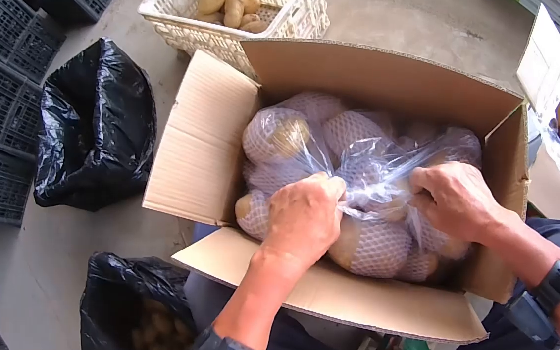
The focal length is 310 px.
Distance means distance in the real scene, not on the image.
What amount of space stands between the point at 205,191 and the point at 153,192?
9.3cm

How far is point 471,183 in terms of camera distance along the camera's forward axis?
306 millimetres

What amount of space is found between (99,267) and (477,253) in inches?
30.37

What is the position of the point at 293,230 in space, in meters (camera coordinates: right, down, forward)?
(0.014, 0.059, 0.320)

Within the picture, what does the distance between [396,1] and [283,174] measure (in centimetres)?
82.8

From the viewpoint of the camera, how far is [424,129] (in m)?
0.496

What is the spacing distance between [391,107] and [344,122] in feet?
0.338

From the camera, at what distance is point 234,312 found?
291 mm

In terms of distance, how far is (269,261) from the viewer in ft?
1.017

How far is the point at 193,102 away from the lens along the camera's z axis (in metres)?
0.465

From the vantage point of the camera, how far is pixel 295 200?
13.37 inches

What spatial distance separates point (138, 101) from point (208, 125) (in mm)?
556

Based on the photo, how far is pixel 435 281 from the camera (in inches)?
16.54

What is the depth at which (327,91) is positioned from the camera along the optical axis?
0.530 meters

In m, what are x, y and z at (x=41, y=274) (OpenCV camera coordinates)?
(-1.063, 0.433, 0.984)

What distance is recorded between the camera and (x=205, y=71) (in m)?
0.479

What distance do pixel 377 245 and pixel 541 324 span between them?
0.254 m

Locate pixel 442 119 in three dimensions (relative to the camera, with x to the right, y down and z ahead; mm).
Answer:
(283, -98, 473)
